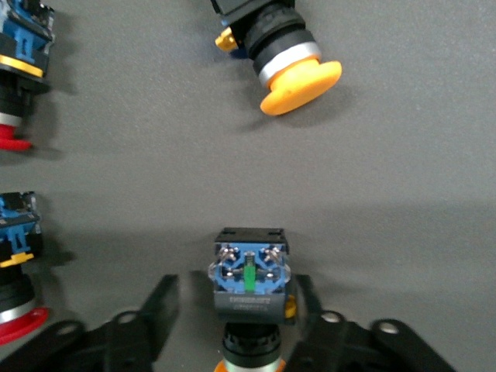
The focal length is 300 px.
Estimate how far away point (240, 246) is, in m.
0.14
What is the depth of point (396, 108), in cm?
14.8
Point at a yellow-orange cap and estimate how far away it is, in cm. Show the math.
Position in the image: (307, 79)
Edges: (260, 106), (337, 61)
Span in pixels = sqrt((337 - 260)**2 + (106 - 61)**2) = 89 px
Physical span ~ 3.6 cm
Depth = focal length * physical span / span in pixels = 300 * 3.6 / 89 = 12.1 cm
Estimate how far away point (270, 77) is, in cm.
12.6
